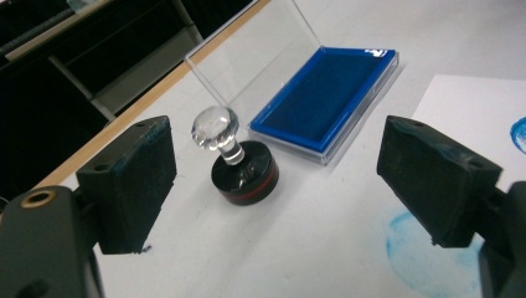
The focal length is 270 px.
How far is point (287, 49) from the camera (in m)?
0.286
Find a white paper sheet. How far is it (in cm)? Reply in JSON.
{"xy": [472, 108], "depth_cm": 19.8}
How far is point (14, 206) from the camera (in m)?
0.060
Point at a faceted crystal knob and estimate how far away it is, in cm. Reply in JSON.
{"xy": [216, 123], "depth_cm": 18.0}
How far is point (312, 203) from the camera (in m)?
0.195
